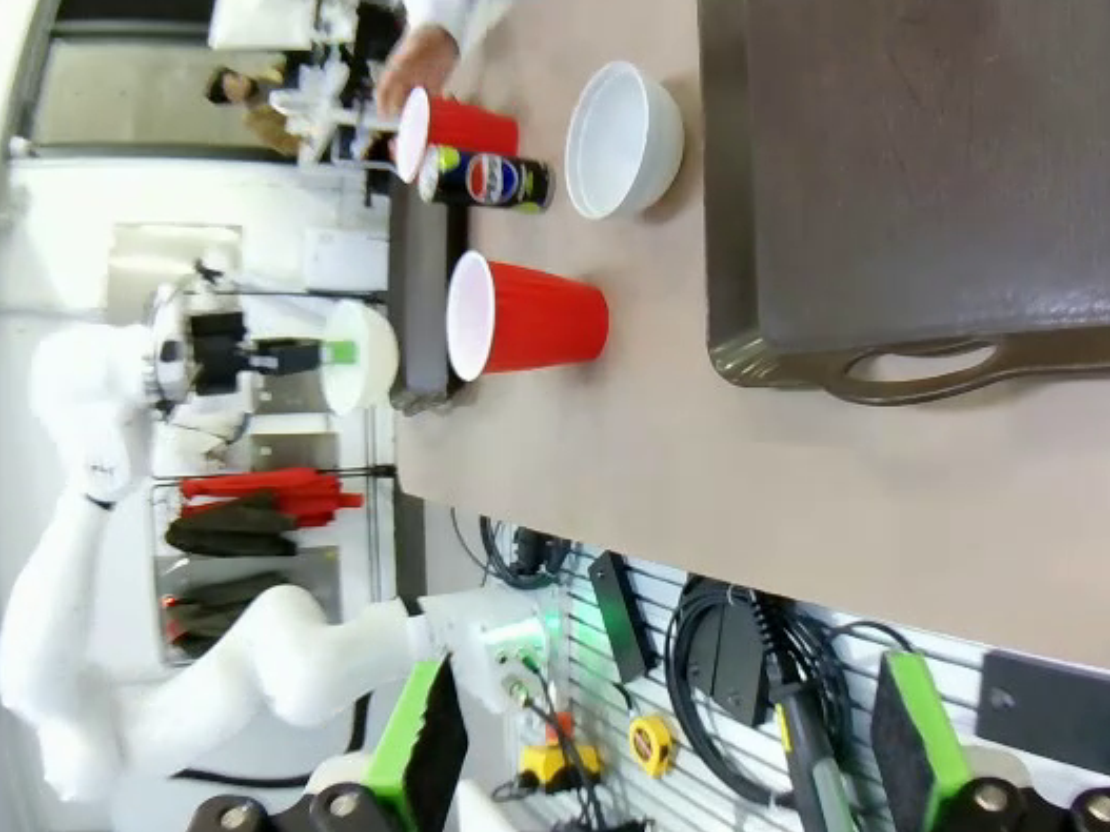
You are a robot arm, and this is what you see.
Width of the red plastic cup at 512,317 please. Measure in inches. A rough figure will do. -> 3 in.
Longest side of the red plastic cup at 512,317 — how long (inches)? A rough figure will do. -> 5 in.
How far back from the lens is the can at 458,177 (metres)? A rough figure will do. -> 0.62 m.
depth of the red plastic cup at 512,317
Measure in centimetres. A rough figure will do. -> 54 cm.
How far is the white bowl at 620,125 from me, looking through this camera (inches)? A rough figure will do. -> 21 in.
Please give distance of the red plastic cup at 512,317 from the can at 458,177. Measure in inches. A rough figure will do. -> 7 in.
